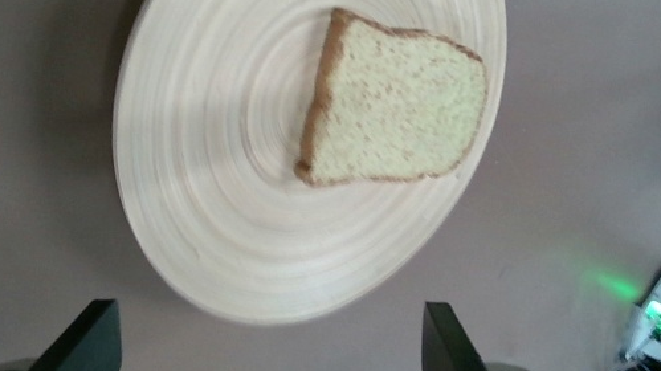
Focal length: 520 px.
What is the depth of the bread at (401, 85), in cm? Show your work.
Physical span ≈ 11.1 cm
Endpoints: (378, 179), (416, 29)
Span in the image = √((416 - 378)² + (179 - 29)²) = 155 px
Depth = focal length · physical span / span in the image = 520 · 11.1 / 155 = 37.2 cm
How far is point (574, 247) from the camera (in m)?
0.745
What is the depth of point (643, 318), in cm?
106.3
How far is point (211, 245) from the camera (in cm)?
32.3
